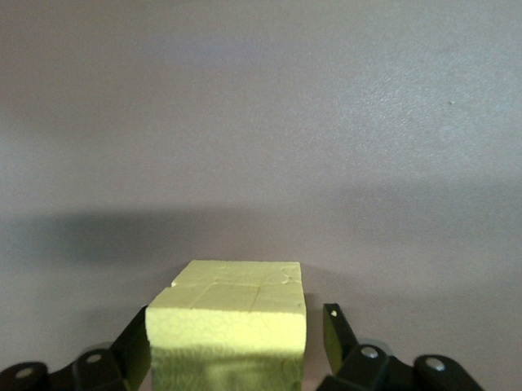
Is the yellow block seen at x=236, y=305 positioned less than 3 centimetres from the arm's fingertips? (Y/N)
N
